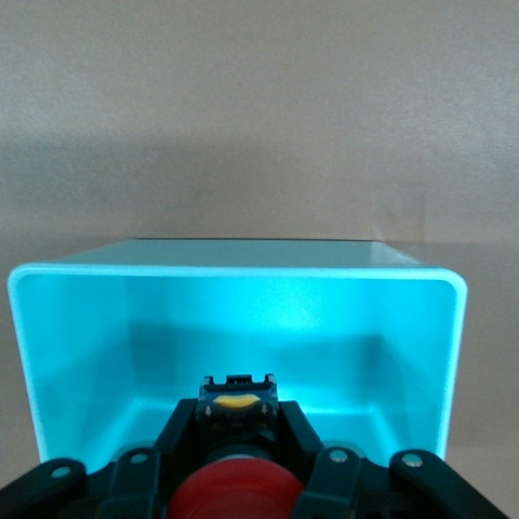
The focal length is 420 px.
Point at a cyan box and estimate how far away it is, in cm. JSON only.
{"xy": [354, 323], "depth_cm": 21.1}
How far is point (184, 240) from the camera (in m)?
0.202
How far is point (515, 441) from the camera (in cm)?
22.7
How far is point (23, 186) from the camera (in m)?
0.201
